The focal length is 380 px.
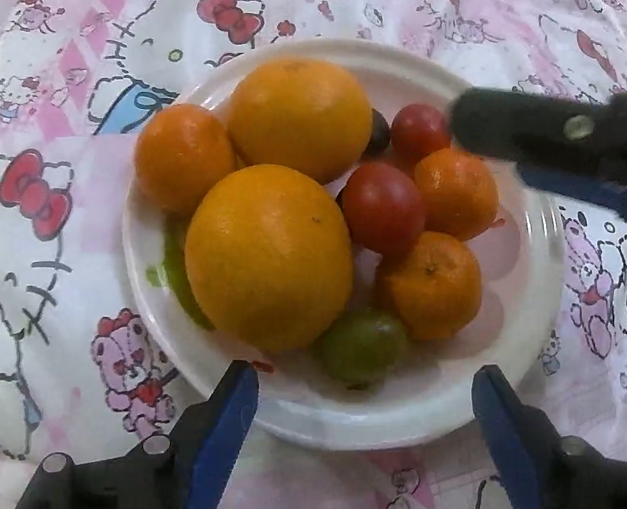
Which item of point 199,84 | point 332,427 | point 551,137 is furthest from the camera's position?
point 199,84

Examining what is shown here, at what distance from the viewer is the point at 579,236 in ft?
0.577

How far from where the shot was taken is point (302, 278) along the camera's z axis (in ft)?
0.375

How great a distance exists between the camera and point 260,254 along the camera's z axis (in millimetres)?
111

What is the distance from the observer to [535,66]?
0.222 meters

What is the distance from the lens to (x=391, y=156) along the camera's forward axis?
184 millimetres

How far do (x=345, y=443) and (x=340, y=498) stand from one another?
0.123ft

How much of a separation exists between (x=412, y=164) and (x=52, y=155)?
0.578 ft

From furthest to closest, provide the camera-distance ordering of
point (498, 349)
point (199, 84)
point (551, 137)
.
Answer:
point (199, 84), point (498, 349), point (551, 137)

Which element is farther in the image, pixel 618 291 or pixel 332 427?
pixel 618 291

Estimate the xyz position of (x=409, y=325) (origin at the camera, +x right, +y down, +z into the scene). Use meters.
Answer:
(0.036, 0.027, 0.140)

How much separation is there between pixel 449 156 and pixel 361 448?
123 millimetres

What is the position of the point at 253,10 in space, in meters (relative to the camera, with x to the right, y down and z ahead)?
(-0.043, -0.155, 0.204)

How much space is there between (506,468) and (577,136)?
0.080 m

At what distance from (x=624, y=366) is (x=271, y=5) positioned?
0.311 m

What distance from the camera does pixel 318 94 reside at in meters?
0.139

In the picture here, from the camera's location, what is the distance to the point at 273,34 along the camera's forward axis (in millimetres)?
198

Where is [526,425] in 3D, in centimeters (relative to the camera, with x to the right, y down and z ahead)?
(5.0, 4.1, 7.5)

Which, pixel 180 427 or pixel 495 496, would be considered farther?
pixel 495 496

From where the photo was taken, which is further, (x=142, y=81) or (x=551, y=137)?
(x=142, y=81)

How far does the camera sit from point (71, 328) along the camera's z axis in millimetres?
127

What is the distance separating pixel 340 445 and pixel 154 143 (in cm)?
12.4

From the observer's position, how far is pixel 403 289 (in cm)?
13.8
